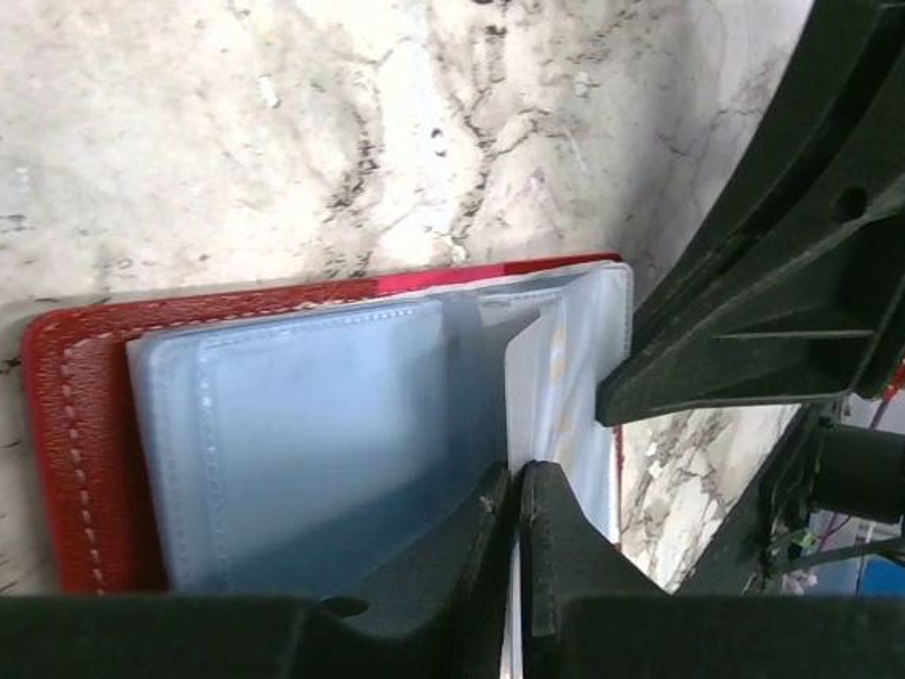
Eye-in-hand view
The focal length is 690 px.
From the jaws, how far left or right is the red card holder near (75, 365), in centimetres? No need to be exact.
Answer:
6 centimetres left.
